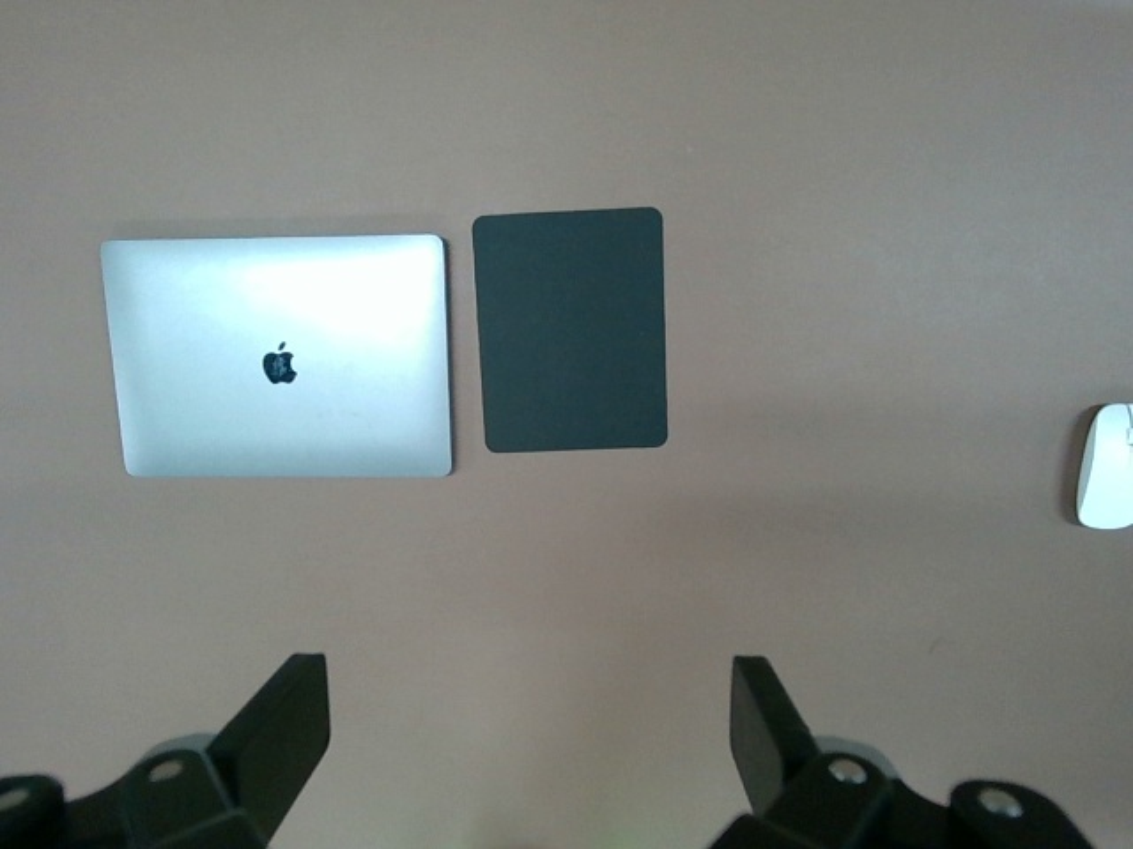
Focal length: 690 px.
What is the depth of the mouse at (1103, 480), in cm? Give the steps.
Actual size ≈ 11.2 cm
Edge pixels: (1103, 405), (1103, 529)
Apparent size = 529 - 405 = 124 px
Depth = focal length * actual size / apparent size = 690 * 11.2 / 124 = 62.3 cm
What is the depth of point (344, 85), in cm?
57.8
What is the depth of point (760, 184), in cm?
58.3
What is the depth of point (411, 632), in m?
0.653
